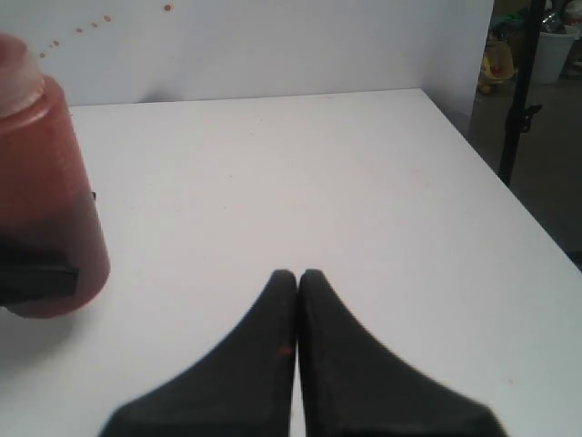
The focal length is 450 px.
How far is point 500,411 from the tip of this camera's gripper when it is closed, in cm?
22.6

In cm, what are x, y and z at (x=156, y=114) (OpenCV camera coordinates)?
(-19.7, -12.9, 66.5)

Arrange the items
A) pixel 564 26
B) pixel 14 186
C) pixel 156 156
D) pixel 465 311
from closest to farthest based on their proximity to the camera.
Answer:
pixel 14 186 < pixel 465 311 < pixel 156 156 < pixel 564 26

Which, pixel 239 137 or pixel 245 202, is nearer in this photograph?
pixel 245 202

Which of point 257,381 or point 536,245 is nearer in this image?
point 257,381

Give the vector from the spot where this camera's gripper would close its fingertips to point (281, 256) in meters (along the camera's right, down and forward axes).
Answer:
(-0.009, 0.016, 0.281)

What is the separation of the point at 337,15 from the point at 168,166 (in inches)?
12.98

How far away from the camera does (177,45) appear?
655 mm

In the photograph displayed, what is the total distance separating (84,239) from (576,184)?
2.223 metres

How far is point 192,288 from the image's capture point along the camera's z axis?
37.1cm

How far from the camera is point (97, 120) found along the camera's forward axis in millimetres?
651

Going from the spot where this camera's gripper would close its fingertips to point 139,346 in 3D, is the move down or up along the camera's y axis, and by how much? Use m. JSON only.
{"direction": "down", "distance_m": 0.071}

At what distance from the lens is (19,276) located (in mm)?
246

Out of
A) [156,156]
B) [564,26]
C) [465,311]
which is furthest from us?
[564,26]

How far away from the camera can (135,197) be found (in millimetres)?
486

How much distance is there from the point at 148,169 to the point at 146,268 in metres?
0.175

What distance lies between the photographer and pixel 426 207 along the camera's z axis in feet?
1.509

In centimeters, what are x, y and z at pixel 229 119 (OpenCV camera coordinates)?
(-8.7, -11.7, 64.5)

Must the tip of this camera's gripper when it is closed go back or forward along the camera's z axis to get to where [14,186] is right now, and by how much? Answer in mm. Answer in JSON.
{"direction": "forward", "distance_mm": 112}

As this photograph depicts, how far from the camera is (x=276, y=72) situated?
2.269 ft

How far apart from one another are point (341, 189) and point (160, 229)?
0.637 feet

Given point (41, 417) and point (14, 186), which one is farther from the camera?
point (41, 417)

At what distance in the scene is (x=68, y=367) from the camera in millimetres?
312

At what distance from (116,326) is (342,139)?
1.189ft

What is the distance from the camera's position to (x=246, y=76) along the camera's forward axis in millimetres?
692

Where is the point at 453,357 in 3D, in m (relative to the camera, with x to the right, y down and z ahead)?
(0.113, 0.108, 0.312)

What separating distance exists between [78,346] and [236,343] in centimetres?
29.6
